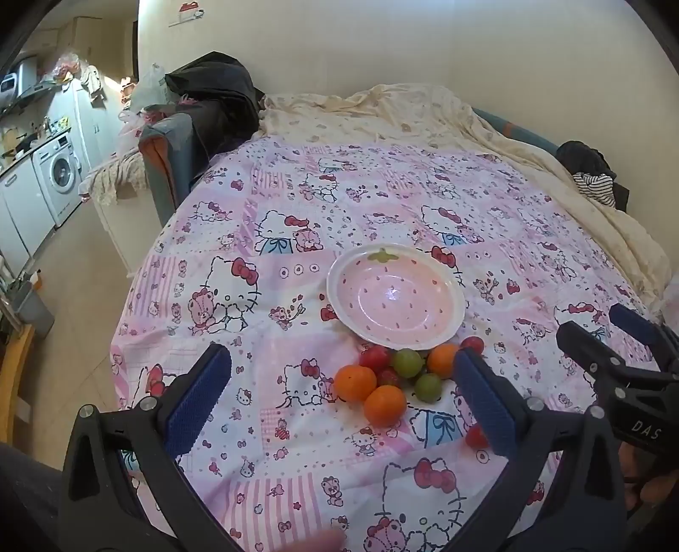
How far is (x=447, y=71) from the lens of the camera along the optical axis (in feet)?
4.230

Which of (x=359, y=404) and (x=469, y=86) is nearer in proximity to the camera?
(x=359, y=404)

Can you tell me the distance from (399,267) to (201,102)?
912 millimetres

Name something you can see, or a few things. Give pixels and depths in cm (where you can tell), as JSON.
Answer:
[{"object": "floor", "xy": [72, 272]}, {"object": "white washing machine", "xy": [60, 174]}, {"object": "pink cartoon-cat sheet", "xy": [382, 191], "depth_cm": 59.1}, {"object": "grey chair", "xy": [170, 156], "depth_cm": 40.5}, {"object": "crumpled cream duvet", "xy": [425, 115], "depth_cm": 124.8}]

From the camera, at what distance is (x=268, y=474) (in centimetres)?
17.4

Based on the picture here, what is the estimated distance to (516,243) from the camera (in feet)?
1.530

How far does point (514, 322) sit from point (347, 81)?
5.261ft

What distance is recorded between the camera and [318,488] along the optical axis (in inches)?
6.21

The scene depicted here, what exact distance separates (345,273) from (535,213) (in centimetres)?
63.9

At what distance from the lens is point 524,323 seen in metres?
0.326

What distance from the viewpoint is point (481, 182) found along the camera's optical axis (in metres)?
0.701

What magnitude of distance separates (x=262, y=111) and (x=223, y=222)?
1.077 m

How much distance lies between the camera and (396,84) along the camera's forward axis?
127.0 centimetres

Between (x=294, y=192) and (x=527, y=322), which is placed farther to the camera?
(x=294, y=192)

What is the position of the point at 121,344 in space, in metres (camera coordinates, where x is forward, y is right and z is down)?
(0.230, -0.273, 0.089)

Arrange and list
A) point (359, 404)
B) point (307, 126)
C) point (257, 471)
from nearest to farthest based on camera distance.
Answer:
point (257, 471)
point (359, 404)
point (307, 126)

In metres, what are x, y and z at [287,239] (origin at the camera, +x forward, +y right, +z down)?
(0.405, -0.086, -0.052)

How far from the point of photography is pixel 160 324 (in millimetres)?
275
